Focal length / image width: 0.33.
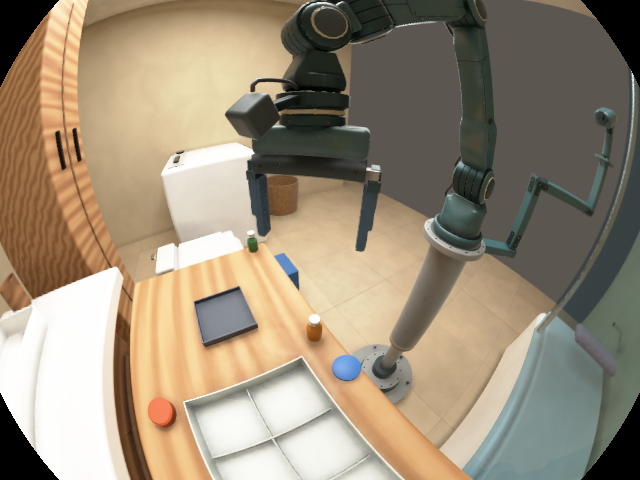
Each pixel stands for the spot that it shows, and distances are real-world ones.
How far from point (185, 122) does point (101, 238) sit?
1707 mm

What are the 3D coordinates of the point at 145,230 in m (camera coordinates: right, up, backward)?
(-2.056, 0.112, -1.930)

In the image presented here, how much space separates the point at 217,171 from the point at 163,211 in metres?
1.186

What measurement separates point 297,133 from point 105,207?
8.946ft

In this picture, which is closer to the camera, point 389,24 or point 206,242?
point 389,24

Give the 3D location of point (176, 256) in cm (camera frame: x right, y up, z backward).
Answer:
(-97.0, -11.2, -121.7)

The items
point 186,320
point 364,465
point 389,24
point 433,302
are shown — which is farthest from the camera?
point 433,302

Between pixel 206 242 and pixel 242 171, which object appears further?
pixel 242 171

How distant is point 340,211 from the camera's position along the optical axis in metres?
2.609

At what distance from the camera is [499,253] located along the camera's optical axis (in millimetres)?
465

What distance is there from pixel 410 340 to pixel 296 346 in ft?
1.569

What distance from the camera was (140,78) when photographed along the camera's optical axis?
1121mm

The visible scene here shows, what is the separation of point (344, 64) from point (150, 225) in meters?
3.212

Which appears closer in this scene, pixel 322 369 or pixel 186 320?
pixel 322 369

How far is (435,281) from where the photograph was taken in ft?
1.628

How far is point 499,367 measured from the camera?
0.801 meters

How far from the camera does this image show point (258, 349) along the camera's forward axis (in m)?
0.354

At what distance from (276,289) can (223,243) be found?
3.356 ft

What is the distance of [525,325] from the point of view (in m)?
1.098

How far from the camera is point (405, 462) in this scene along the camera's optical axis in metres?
0.176

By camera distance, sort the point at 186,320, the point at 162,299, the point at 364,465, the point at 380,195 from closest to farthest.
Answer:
the point at 364,465 → the point at 186,320 → the point at 162,299 → the point at 380,195

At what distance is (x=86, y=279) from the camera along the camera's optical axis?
12.33 inches

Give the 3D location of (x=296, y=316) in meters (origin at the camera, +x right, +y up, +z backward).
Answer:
(-0.049, -0.160, -0.426)
